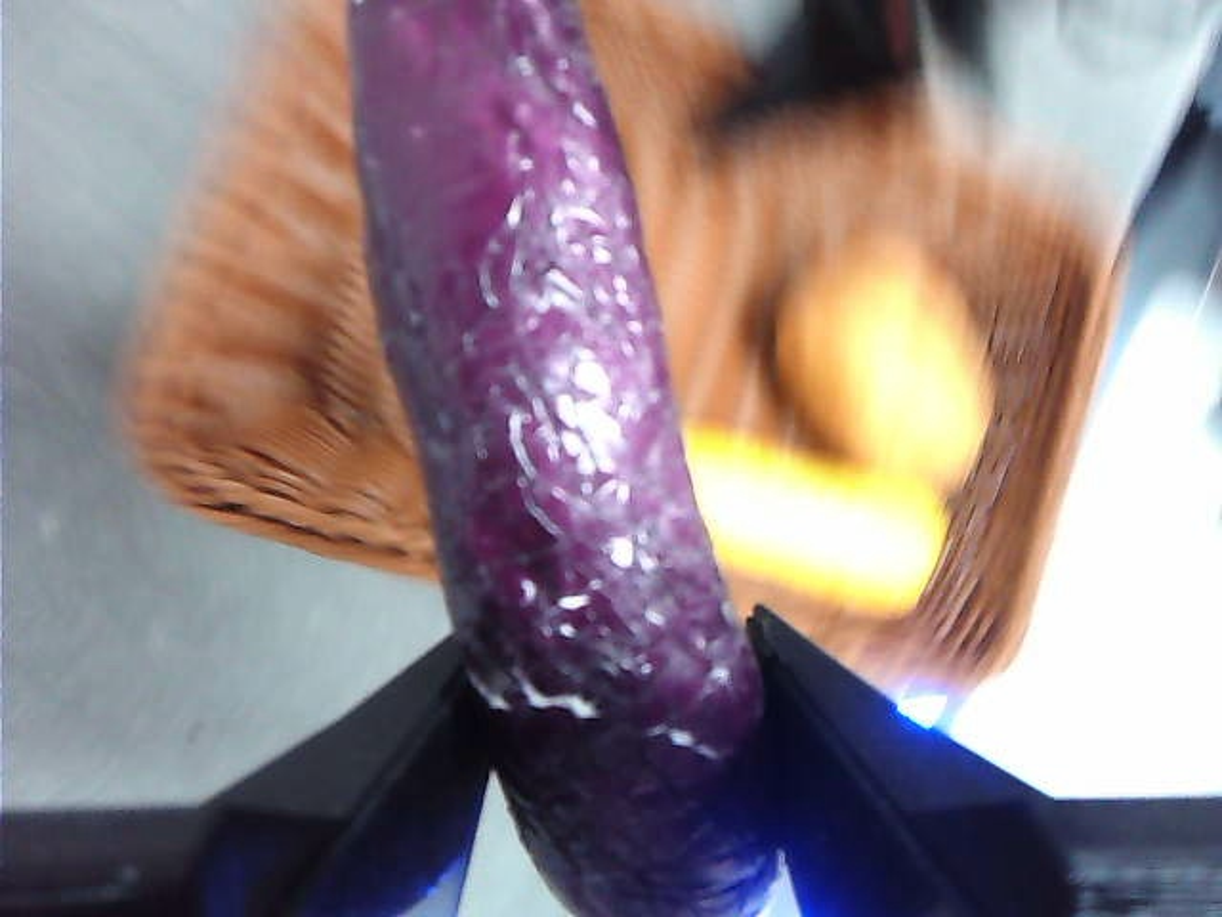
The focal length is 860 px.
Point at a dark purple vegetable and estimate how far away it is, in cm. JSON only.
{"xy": [545, 383], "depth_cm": 8.3}
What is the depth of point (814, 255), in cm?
35.2
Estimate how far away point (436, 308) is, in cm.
8.6
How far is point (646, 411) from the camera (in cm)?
8.6
